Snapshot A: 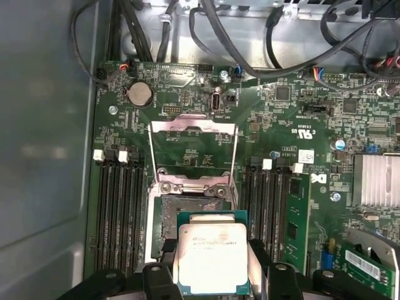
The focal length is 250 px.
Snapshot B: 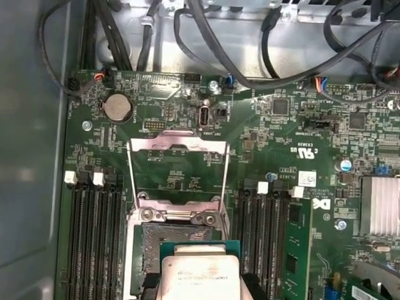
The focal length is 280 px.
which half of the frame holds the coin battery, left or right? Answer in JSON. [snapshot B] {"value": "left"}
